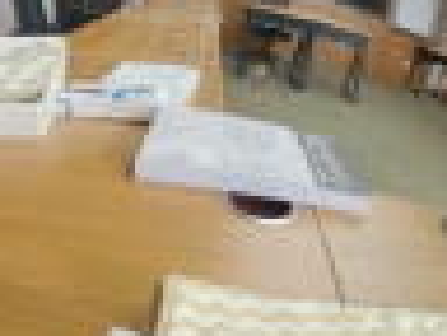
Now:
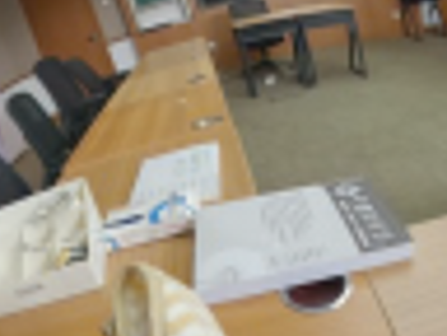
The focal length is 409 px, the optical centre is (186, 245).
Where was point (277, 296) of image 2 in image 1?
[218, 195]
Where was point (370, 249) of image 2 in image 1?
[326, 187]
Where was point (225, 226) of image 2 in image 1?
[186, 123]
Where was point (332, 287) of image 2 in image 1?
[277, 208]
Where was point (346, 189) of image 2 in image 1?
[315, 139]
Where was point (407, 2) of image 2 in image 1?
[422, 57]
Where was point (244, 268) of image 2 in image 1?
[194, 156]
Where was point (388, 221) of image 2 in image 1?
[351, 174]
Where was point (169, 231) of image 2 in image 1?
[128, 113]
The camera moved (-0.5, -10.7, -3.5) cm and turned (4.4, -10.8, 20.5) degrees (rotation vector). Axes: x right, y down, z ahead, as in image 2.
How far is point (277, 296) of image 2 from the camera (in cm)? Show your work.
In image 1: (218, 195)
Lens distortion: small
With the camera's turn undone = (218, 195) rotated by (-4.4, 10.8, -20.5) degrees = (281, 203)
Disparity in y = 203 - 296 = -93 px
Pixels from centre = 203 - 245 = -42 px
Depth = (focal length · move down - pixels from centre · move ahead) / disparity = (409 · (-10.7) - (-42) · (-3.5)) / (-93) = (-4376.3 - 147) / (-93) = -4523.3 / (-93) = 48.6 cm
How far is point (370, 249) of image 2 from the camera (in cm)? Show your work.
In image 1: (326, 187)
Lens distortion: too large to triangulate
Estimated depth ≈ 46.1 cm
